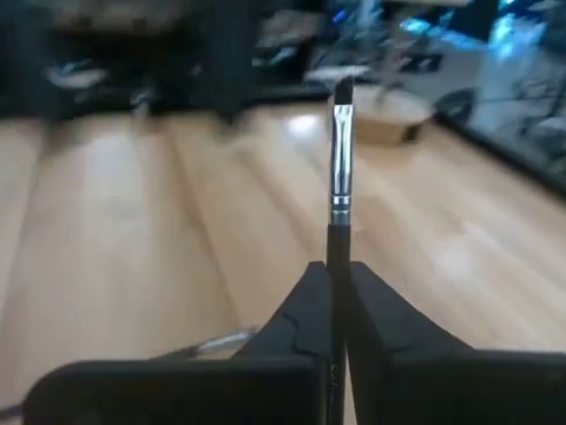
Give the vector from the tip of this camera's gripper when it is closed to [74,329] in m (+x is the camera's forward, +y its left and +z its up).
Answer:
(0.132, 0.143, -0.054)

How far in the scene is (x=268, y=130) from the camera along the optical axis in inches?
20.15

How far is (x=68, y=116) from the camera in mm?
494

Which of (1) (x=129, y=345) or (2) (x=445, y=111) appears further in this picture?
(2) (x=445, y=111)

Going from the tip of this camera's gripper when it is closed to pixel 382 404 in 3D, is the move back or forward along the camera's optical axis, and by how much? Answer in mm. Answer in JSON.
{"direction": "back", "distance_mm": 43}

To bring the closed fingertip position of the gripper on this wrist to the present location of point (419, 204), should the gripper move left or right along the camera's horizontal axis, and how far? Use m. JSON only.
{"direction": "right", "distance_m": 0.126}

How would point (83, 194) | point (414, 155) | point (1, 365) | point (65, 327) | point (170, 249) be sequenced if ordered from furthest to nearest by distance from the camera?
1. point (414, 155)
2. point (83, 194)
3. point (170, 249)
4. point (65, 327)
5. point (1, 365)

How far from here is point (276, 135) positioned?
503 mm

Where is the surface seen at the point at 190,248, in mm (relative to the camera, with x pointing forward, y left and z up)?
(310, 74, -29)

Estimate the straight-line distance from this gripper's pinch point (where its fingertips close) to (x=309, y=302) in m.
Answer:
0.03

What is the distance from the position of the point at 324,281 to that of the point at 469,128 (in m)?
0.54

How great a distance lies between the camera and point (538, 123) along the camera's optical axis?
2.99m

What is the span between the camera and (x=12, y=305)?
0.25 meters

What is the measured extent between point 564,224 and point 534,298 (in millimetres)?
137

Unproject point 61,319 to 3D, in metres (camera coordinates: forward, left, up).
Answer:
(0.246, 0.140, -0.068)

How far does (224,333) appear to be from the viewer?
24.6 centimetres

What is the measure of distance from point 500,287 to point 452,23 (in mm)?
5718

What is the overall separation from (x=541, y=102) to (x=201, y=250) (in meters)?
4.16

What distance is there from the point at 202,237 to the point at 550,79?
4250mm

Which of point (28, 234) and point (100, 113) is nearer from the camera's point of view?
point (28, 234)

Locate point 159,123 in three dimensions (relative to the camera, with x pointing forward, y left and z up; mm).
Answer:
(505, 160, 116)

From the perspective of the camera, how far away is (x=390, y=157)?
476mm

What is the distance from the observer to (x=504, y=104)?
3.51m

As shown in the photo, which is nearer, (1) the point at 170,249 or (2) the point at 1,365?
(2) the point at 1,365

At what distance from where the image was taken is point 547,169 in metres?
0.45

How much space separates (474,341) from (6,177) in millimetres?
429

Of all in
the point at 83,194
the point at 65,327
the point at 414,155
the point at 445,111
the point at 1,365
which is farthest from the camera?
the point at 445,111
